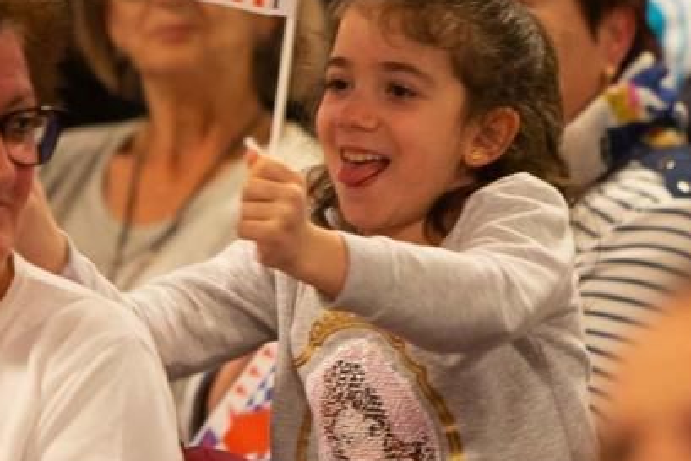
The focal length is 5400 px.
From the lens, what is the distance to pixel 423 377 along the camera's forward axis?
18.9 feet

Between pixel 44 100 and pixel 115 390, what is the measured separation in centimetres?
62

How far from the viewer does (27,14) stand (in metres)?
5.66

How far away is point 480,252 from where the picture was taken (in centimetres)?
561

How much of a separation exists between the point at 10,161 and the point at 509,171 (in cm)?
74

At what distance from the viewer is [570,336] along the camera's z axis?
584 centimetres

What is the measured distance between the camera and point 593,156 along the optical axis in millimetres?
6914

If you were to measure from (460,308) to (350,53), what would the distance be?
0.56 meters

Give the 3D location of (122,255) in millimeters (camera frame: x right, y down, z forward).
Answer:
(-319, 36, 7729)

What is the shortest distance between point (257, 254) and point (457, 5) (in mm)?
598

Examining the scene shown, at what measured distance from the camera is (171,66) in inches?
313

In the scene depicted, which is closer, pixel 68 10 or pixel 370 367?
pixel 370 367

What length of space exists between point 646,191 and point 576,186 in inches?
3.5

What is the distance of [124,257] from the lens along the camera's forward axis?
7721 mm

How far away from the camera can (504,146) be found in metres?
5.97

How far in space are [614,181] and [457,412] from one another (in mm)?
1209

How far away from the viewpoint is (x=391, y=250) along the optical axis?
5.35 meters

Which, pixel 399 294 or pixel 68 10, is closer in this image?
pixel 399 294

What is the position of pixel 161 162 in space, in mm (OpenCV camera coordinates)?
(-273, -100, 7996)

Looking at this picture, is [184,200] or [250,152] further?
[184,200]

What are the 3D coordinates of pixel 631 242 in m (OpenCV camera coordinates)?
(0.35, 0.01, 6.71)
